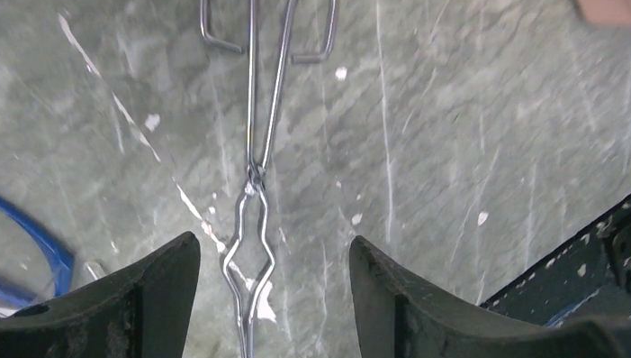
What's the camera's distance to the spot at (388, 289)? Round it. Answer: Around 0.09 meters.
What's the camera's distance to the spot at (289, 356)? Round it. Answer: Around 0.27 meters.
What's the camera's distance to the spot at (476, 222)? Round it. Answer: Around 0.30 meters.
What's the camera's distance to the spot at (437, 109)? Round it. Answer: Around 0.27 meters.
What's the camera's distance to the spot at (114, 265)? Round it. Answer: Around 0.21 meters.
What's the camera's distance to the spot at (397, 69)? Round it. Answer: Around 0.25 meters.
